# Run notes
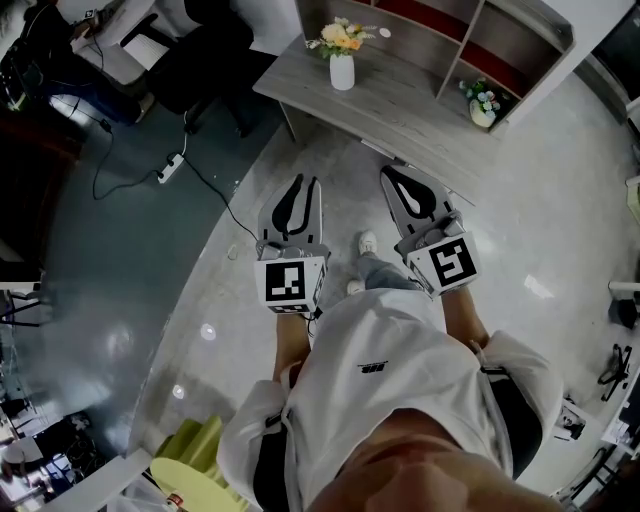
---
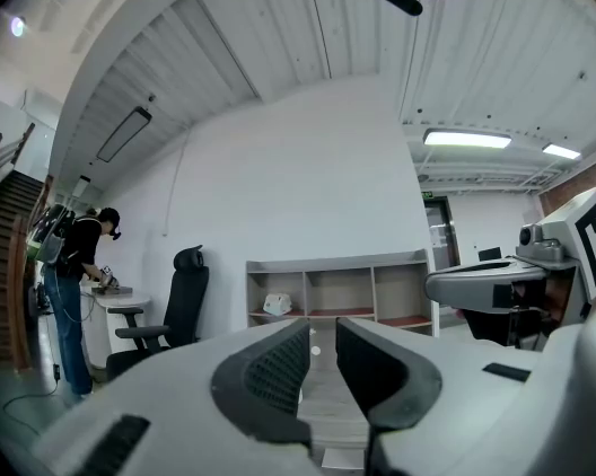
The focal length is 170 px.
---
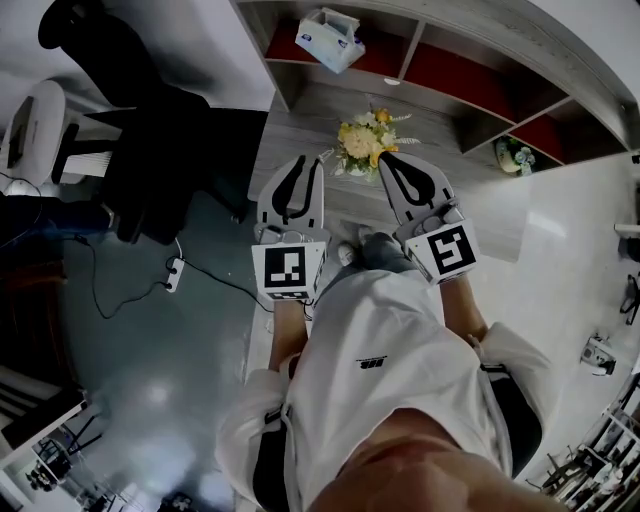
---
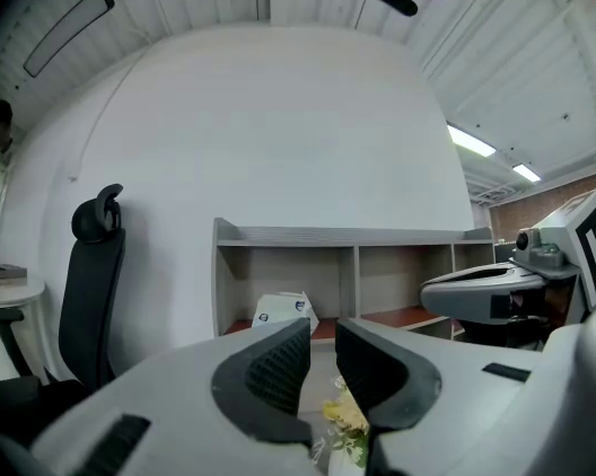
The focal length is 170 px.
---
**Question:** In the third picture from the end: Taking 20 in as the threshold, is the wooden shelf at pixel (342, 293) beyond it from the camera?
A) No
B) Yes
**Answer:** B

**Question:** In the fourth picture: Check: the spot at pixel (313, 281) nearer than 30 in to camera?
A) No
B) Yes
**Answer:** B

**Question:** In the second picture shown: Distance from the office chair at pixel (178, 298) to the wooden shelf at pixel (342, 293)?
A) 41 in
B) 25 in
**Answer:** A

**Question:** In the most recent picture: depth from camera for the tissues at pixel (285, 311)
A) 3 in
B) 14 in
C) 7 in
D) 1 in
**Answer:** B

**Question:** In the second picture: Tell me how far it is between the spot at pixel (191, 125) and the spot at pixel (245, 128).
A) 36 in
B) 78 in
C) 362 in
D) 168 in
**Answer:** A

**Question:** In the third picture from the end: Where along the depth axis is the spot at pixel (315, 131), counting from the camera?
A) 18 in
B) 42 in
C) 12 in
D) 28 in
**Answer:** B

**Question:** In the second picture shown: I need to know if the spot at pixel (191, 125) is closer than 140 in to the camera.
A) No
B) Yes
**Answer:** B

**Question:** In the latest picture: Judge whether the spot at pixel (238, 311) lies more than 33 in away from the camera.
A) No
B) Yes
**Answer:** A

